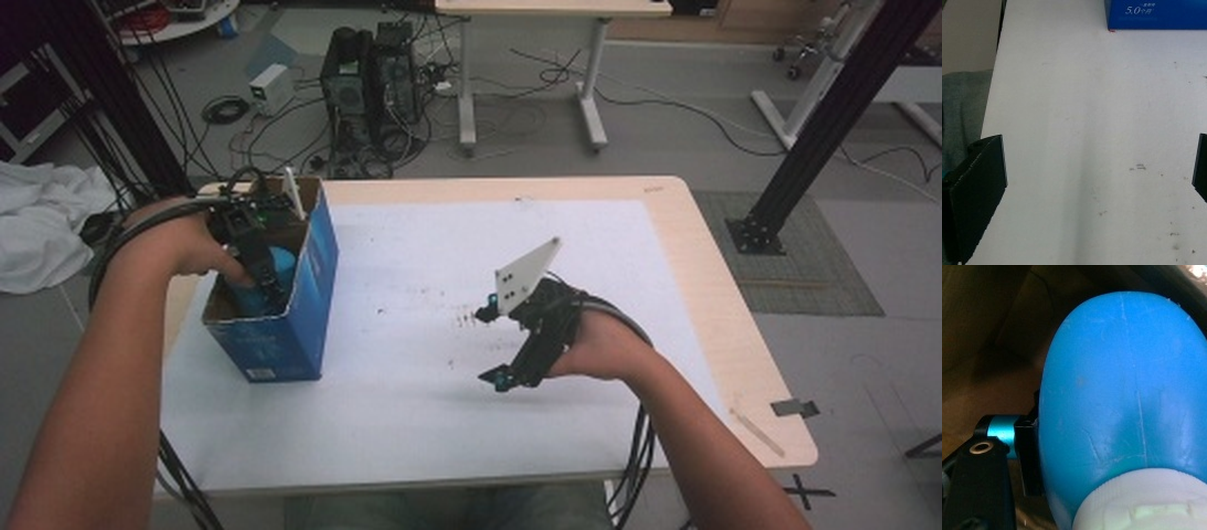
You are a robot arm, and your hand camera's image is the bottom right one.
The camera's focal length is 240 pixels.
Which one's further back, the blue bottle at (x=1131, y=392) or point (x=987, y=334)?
point (x=987, y=334)
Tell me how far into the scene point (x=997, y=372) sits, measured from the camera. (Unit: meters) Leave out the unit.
0.175
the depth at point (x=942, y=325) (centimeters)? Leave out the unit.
10.2
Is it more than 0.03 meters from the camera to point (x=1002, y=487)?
yes
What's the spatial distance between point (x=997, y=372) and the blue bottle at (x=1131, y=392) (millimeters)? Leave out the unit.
131
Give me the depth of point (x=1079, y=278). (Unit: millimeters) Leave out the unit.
202
